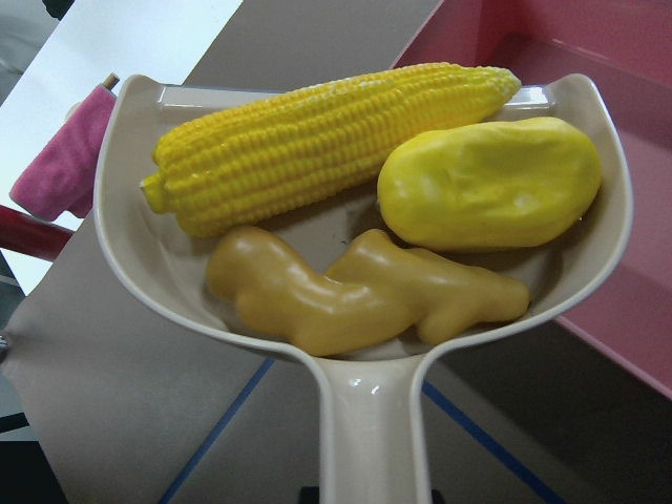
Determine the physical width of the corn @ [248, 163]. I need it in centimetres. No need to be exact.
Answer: 5 centimetres.
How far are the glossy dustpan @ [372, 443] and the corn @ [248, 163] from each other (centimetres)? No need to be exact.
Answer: 12 centimetres.
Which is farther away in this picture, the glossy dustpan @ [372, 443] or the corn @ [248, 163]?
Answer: The corn.
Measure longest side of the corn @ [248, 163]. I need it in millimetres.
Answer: 176 millimetres.
